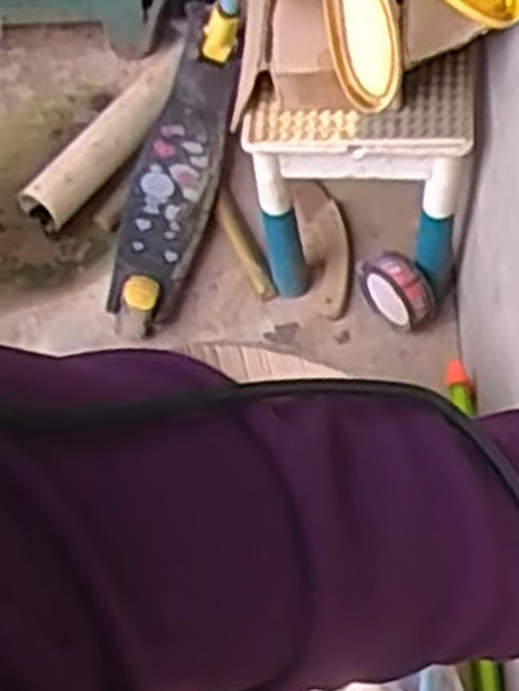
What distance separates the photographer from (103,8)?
5.908 ft

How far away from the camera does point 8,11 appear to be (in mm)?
1827

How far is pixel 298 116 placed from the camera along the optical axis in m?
1.35

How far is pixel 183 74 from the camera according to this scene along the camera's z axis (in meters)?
1.75

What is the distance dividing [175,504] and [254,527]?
0.03m

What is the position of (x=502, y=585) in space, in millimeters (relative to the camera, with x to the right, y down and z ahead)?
(72, 71, 314)

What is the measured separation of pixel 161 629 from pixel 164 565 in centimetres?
1.7

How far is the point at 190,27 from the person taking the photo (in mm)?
1790

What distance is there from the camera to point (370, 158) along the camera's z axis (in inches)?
53.71

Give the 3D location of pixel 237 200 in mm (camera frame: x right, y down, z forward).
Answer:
(-34, -226, 1763)

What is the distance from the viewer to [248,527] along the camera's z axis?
0.929 feet

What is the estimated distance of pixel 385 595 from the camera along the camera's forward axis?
0.985ft

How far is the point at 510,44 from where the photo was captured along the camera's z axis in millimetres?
1209

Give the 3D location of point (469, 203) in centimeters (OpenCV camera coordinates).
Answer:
(27.4, -18.1, 143.8)

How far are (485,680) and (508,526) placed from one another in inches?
35.63
